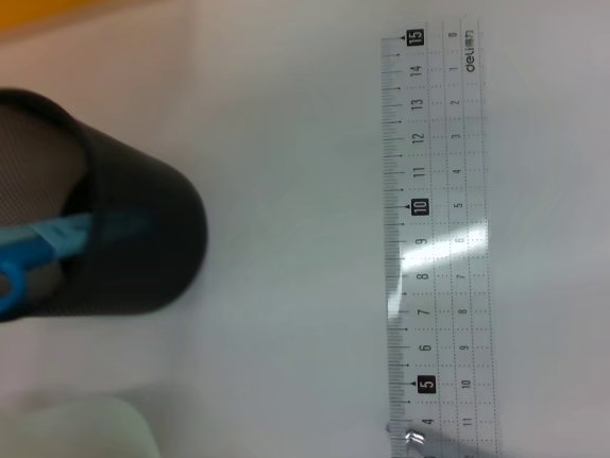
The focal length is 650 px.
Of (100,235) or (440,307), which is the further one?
(440,307)

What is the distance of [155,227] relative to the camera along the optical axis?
261 millimetres

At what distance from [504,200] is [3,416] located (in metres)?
0.234

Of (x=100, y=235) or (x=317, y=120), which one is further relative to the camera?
(x=317, y=120)

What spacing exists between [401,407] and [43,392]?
0.179 m

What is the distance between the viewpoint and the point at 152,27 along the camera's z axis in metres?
0.333

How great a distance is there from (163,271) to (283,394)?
80 mm

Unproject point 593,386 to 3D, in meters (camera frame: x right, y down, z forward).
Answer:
(0.117, 0.064, 0.267)

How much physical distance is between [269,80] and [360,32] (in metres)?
0.049

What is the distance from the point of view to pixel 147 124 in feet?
1.076

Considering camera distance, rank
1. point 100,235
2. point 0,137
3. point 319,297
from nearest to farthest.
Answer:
1. point 100,235
2. point 0,137
3. point 319,297

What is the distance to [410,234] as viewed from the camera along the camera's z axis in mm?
291

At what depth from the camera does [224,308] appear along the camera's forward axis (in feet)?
1.010

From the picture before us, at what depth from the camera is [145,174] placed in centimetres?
26.3

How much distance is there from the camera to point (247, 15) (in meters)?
0.322

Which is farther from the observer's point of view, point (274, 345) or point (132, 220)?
point (274, 345)

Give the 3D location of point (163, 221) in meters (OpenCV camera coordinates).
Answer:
(-0.059, -0.003, 0.268)

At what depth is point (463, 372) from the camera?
279 millimetres

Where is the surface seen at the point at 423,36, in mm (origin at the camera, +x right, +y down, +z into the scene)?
(54, -88, 300)

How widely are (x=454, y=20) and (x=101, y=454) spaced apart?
0.837 ft

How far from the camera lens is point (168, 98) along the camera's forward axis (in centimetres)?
32.7

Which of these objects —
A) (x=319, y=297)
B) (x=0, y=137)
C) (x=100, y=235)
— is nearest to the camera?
(x=100, y=235)

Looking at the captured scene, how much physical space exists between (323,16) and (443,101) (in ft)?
0.235
